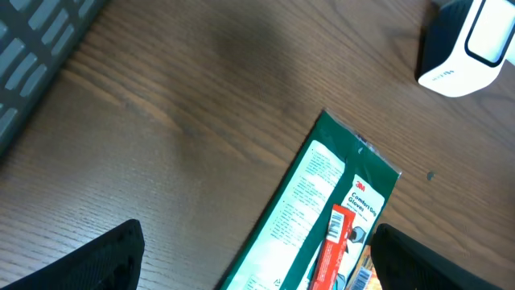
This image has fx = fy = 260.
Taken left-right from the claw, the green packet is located 9.7 cm right.
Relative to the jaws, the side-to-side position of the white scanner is 26.9 cm right.
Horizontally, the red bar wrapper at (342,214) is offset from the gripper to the right.
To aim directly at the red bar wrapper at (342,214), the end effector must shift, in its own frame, down.
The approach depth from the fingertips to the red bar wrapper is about 16.6 cm.
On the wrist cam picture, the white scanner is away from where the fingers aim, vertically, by 5.4 cm up.
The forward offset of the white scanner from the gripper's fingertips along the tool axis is 29.0 cm.
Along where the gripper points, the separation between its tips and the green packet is 19.4 cm.
